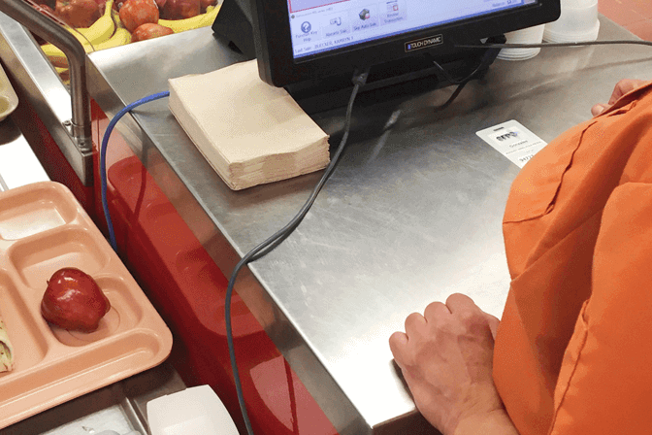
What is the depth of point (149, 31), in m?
1.82
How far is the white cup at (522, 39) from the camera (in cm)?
147.0
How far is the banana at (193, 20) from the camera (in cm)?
188.0
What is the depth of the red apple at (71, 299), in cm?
137.3
